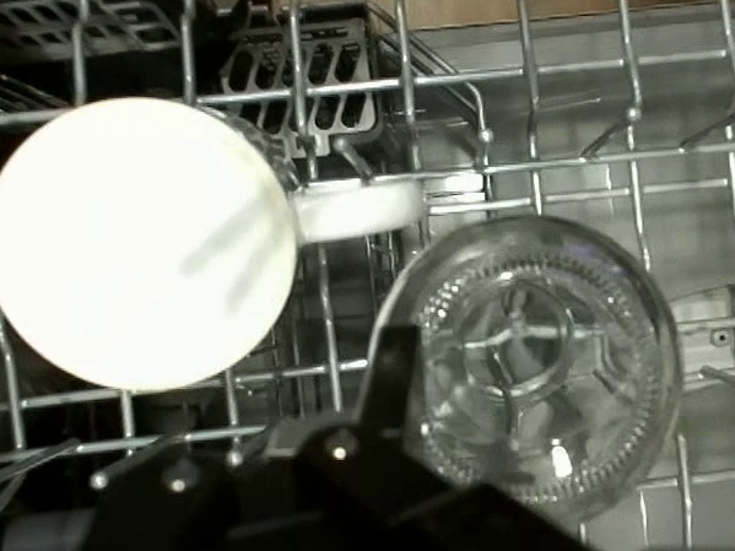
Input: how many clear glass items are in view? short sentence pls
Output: There is one clear glass item.
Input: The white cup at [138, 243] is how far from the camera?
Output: About 25.7 cm
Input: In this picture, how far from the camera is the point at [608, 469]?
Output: About 19.7 cm
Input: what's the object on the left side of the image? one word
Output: Mug
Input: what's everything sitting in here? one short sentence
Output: The items are sitting in a metal wire dishwasher rack.
